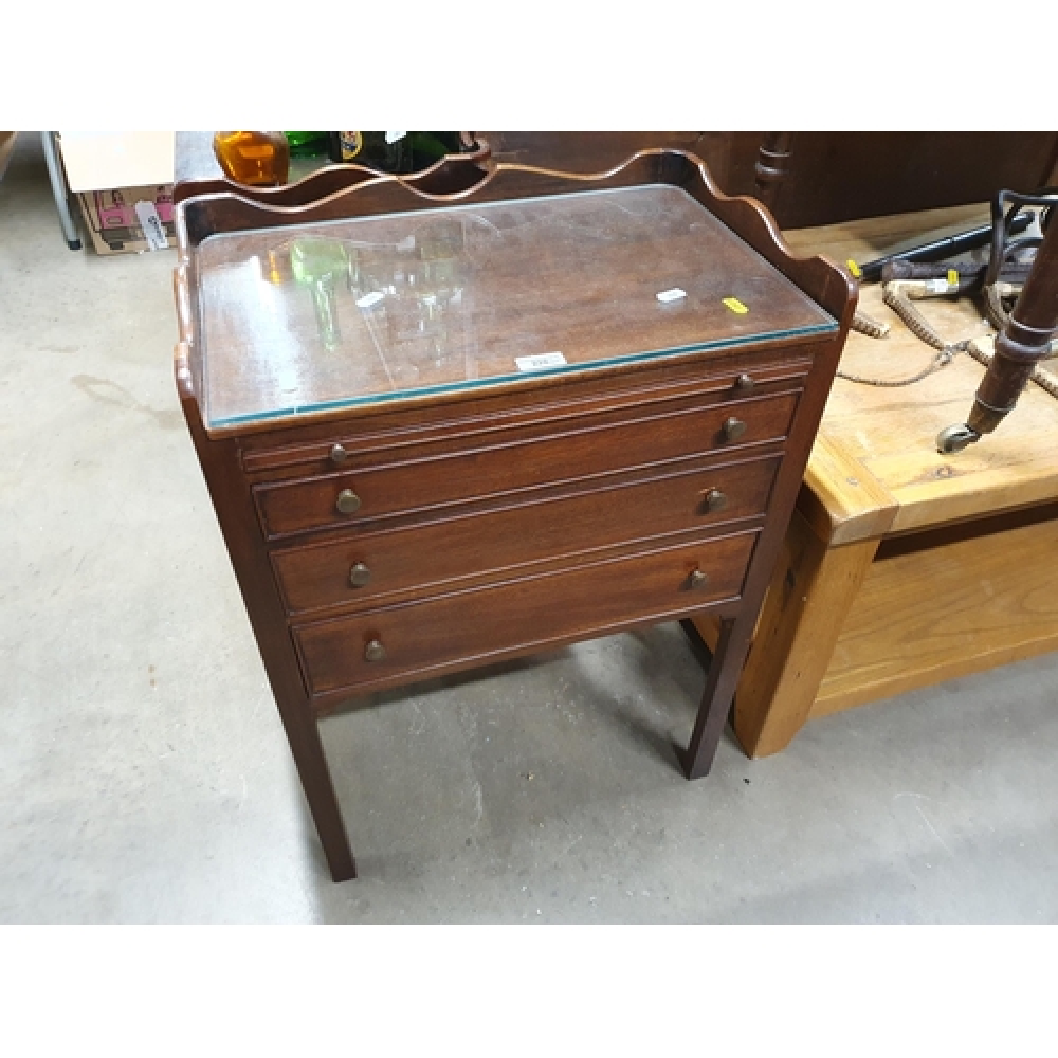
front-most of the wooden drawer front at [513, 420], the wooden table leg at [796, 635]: wooden drawer front
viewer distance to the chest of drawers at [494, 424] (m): 0.96
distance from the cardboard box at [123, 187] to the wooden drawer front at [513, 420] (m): 1.76
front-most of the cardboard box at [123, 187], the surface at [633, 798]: surface at [633, 798]
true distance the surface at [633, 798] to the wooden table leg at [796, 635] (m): 0.29
